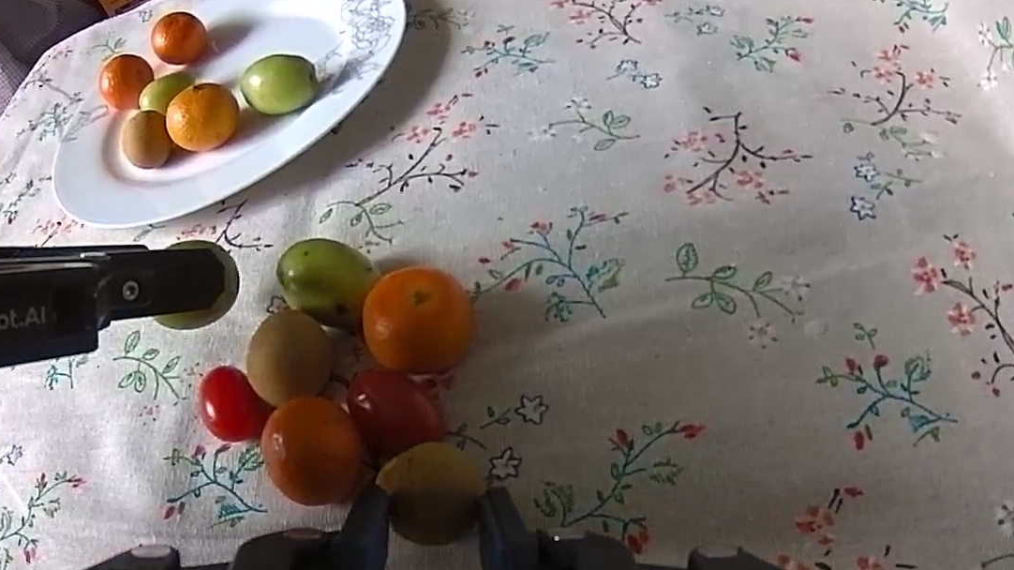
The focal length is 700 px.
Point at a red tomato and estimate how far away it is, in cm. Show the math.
Pixel: (394, 412)
Opposite edges: (354, 422), (430, 396)
Size in the image = sqrt((430 - 354)^2 + (422 - 396)^2) = 80 px
Physical size ≈ 2.2 cm
Distance = focal length * physical size / size in the image = 700 * 2.2 / 80 = 19.3 cm
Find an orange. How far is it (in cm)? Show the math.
Pixel: (415, 315)
Opposite edges: (362, 320), (473, 320)
Size in the image = 473 - 362 = 111 px
Physical size ≈ 3.3 cm
Distance = focal length * physical size / size in the image = 700 * 3.3 / 111 = 20.8 cm
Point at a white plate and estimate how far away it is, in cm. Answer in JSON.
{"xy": [342, 19], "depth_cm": 34.3}
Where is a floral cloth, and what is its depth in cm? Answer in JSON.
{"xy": [800, 167], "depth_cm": 21.8}
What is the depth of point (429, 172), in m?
0.270
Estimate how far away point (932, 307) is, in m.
0.178
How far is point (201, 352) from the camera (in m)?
0.247
